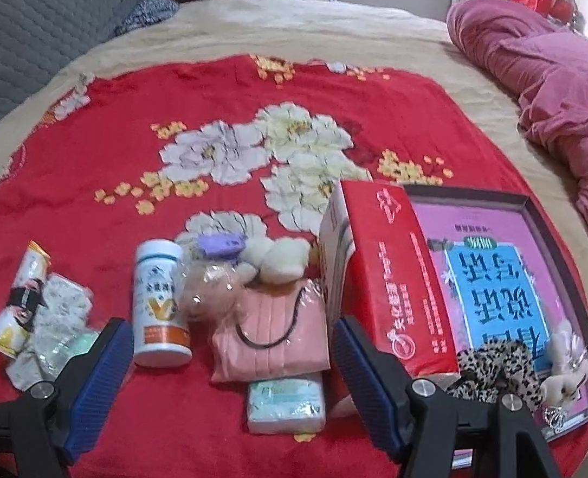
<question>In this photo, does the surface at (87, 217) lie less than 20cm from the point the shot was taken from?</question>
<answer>No</answer>
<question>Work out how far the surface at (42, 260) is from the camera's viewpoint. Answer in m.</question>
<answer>It's about 0.245m away.</answer>
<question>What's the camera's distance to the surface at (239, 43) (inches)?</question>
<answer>The surface at (239, 43) sits about 33.0in away.</answer>
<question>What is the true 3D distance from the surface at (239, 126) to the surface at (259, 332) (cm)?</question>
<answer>Roughly 35.4cm.</answer>
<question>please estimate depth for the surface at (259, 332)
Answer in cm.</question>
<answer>Looks like 24.5cm.</answer>
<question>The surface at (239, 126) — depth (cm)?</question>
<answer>Depth: 49.2cm.</answer>
